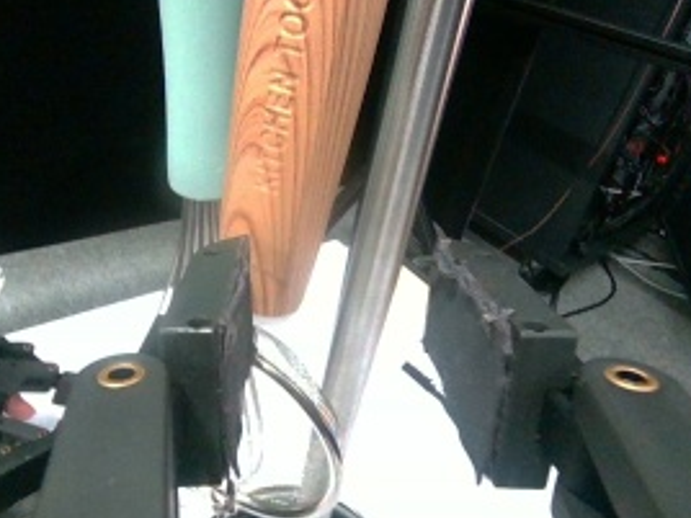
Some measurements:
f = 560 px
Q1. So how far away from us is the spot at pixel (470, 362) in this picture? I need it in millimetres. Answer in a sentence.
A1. The camera is 86 mm from the spot at pixel (470, 362).

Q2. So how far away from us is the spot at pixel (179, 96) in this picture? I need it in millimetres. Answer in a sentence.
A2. The camera is 150 mm from the spot at pixel (179, 96).

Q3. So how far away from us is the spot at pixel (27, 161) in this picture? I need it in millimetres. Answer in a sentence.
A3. The camera is 1183 mm from the spot at pixel (27, 161).

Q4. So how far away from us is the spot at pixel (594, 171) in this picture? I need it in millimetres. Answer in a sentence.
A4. The camera is 1472 mm from the spot at pixel (594, 171).

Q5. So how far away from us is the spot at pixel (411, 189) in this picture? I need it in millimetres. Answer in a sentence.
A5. The camera is 168 mm from the spot at pixel (411, 189).

